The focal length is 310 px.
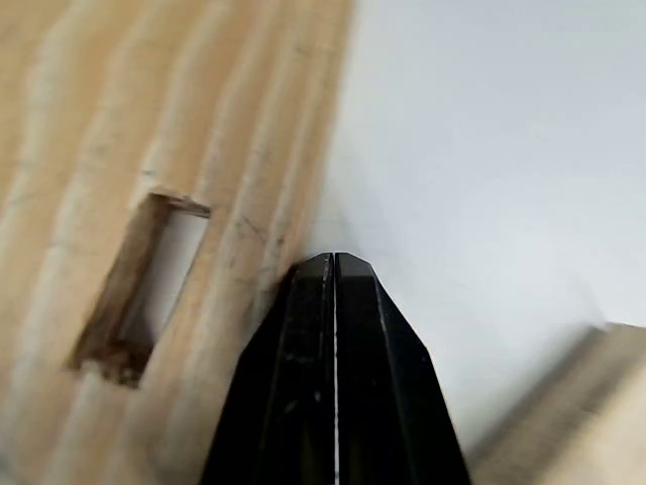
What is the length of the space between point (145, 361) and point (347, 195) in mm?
73

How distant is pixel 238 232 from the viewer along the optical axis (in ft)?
0.274

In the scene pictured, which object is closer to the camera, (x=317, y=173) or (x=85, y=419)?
(x=85, y=419)

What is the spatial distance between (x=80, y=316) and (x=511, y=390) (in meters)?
0.122

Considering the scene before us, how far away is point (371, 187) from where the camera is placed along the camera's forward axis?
10.2 cm

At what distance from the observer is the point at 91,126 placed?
0.083 metres

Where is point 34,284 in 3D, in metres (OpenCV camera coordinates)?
(-0.071, 0.007, 0.074)

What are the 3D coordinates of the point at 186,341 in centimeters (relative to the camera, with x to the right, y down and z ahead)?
(-3.5, 2.1, 7.5)

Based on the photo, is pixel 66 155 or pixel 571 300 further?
pixel 571 300

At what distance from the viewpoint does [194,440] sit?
72 millimetres

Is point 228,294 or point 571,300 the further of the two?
point 571,300

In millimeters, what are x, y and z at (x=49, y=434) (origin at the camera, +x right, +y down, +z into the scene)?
(-65, 42, 70)

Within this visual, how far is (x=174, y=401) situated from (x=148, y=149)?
6.5 cm

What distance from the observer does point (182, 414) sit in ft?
0.236

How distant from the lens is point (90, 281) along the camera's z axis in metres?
0.075

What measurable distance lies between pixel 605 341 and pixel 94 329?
0.156 meters

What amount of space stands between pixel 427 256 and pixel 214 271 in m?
0.067

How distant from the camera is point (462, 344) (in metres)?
0.098

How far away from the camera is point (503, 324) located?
0.101 meters

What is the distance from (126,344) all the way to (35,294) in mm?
24

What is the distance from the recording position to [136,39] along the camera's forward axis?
0.089m
